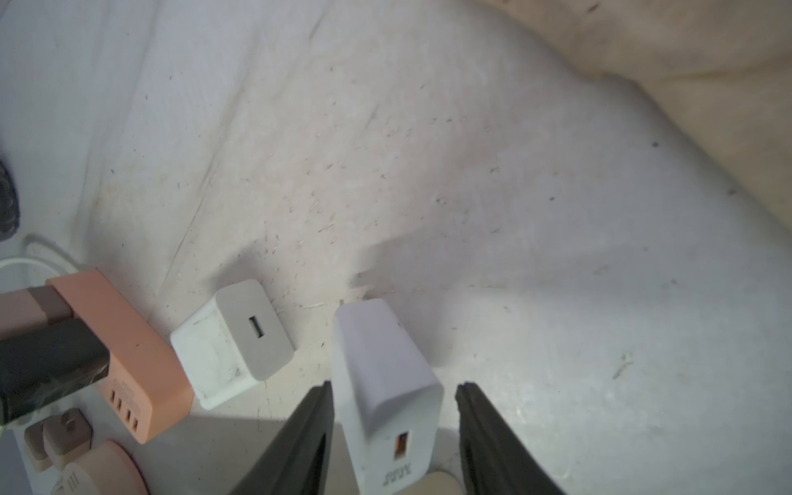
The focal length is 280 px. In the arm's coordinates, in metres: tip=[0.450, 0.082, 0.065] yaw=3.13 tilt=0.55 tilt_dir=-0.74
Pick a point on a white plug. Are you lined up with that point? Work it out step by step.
White plug: at (232, 344)
Where the gripper would land: (393, 400)
Gap right in the picture: about -0.105 m
Gap up in the picture: about -0.009 m, after correcting for the viewing angle (in raw pixels, the point is above the landing spot)
Picture right, in the arm's axes = (cos(yaw), sin(yaw)) = (cos(3.13), sin(3.13)) = (-1.000, 0.012)
Picture up, in the arm's axes = (-sin(yaw), cos(yaw)) = (-0.012, -1.000)
Move = gap right * picture right + gap up * picture up = -0.105 * (-1.000, 0.012) + (-0.009) * (-0.012, -1.000) = (0.105, 0.008) m
Target = tip + move = (0.450, 0.082) + (0.105, 0.008) = (0.555, 0.090) m
Length of the move = sqrt(0.105^2 + 0.008^2) = 0.105 m
Lined up (within 0.02 m)? 0.105 >= 0.02, so no
